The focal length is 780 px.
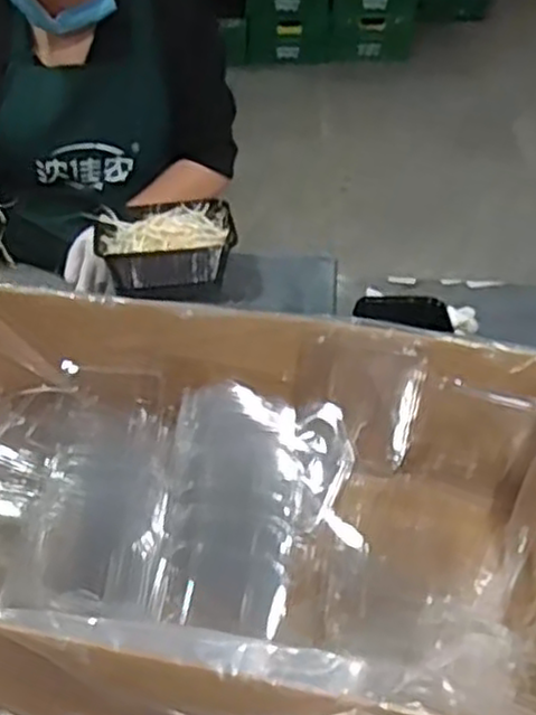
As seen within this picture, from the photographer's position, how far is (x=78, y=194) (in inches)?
45.92

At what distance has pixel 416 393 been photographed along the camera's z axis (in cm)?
85.2

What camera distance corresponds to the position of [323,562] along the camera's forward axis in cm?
80.4

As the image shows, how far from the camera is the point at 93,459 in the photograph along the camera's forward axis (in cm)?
83.1

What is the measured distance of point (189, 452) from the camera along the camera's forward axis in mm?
802

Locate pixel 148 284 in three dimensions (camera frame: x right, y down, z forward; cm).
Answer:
(-15.7, -9.0, 100.7)

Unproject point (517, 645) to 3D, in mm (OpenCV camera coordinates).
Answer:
(231, 272, 741)

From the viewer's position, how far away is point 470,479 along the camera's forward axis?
3.013 ft

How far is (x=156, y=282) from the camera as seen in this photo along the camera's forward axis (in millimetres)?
1008

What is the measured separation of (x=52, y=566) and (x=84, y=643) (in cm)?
24.0

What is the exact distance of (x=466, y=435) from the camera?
889mm

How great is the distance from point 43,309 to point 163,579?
0.344 meters

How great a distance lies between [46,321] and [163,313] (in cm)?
15.2

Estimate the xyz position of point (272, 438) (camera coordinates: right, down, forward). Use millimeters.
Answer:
(2, 88, 834)

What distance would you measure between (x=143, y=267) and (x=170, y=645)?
569 mm

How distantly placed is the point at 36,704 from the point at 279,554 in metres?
0.269

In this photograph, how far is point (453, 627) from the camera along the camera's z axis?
2.405 feet
